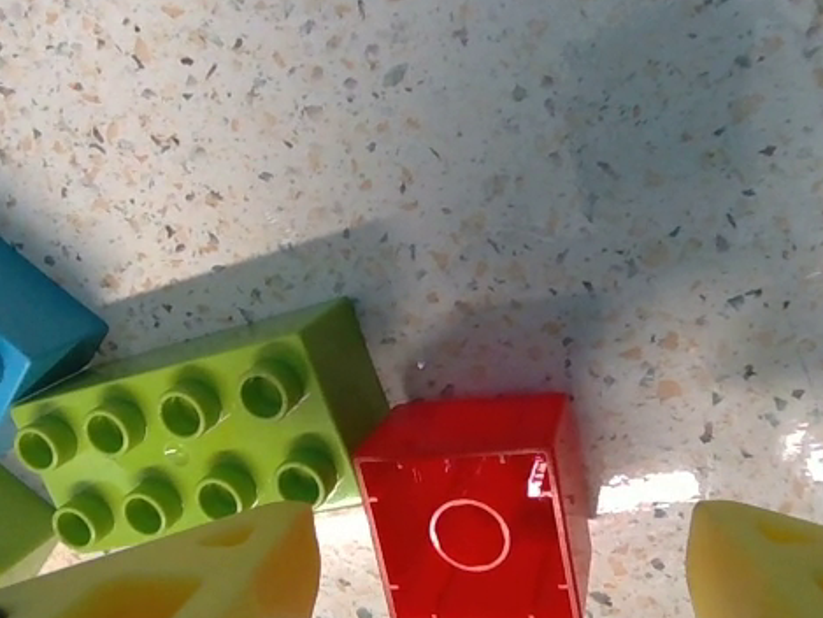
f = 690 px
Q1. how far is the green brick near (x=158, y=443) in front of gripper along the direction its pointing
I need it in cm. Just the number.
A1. 2.6

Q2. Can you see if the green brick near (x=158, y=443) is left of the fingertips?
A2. Yep

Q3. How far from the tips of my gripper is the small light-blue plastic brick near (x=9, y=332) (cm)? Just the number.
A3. 9.7

